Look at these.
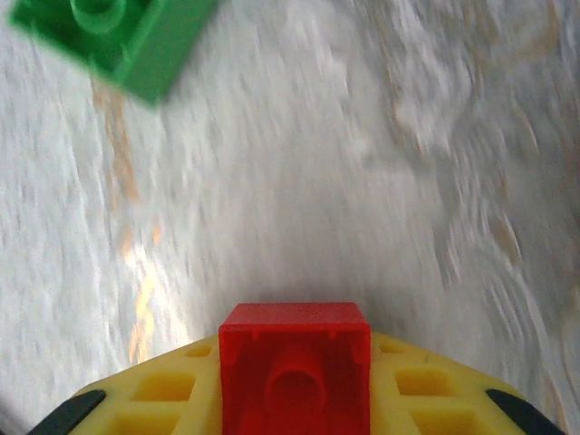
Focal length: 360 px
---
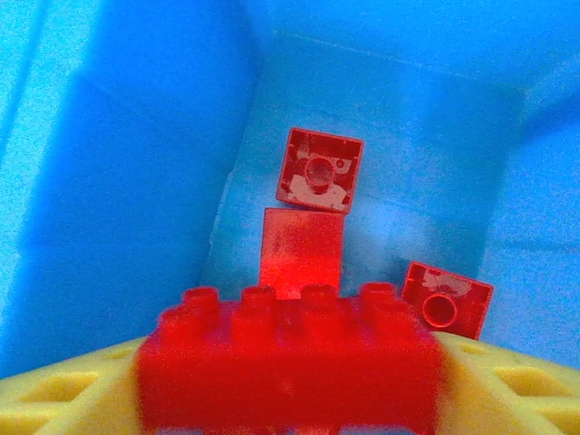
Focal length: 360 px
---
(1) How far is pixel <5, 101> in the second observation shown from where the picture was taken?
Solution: roughly 0.07 meters
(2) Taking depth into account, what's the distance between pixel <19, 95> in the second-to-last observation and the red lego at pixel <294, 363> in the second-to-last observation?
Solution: roughly 0.11 meters
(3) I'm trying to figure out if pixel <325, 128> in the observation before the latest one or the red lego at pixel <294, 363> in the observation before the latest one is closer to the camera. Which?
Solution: the red lego at pixel <294, 363> in the observation before the latest one
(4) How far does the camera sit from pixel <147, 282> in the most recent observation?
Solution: roughly 0.13 meters
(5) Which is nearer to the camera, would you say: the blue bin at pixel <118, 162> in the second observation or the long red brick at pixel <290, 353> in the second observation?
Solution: the long red brick
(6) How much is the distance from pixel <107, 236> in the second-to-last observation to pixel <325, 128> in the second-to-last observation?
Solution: roughly 0.07 meters
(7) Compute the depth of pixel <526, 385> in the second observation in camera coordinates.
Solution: roughly 0.07 meters
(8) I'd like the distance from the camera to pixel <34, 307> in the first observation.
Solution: roughly 0.10 meters
